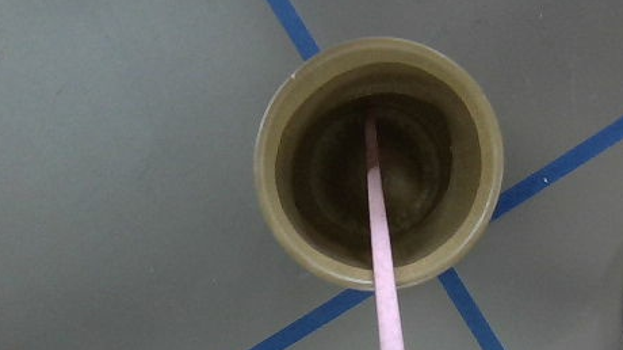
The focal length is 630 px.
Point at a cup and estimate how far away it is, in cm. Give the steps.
Location: (316, 101)
Opposite edges: (253, 163), (503, 163)
Apparent span = 503 - 253 = 250 px
Actual span: about 8.3 cm
Distance from the camera = focal length * actual span / apparent span = 630 * 8.3 / 250 = 20.9 cm
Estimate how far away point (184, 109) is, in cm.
32.8
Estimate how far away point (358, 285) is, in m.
0.205
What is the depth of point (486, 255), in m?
0.332
